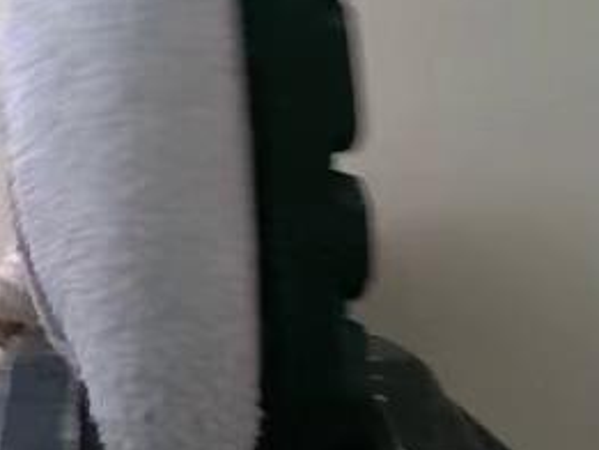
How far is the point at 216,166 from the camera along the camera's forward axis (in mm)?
68

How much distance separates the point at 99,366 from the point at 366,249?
0.075 feet

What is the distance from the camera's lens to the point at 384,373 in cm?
8.3

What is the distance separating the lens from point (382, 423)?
74 mm

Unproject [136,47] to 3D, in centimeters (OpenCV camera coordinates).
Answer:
(-1.2, -1.3, 6.9)

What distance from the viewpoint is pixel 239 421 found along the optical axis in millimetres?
65

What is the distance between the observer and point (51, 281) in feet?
0.22

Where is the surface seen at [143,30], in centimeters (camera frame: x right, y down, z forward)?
(-1.2, -1.5, 6.9)

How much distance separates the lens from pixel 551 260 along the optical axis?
0.11m

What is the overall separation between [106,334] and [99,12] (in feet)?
0.08

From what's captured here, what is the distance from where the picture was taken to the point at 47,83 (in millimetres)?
70

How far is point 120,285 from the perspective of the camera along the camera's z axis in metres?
0.06

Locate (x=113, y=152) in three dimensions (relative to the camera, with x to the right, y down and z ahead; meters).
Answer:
(-0.014, -0.005, 0.067)

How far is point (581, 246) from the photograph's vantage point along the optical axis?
112mm

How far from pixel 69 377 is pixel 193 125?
0.03 metres
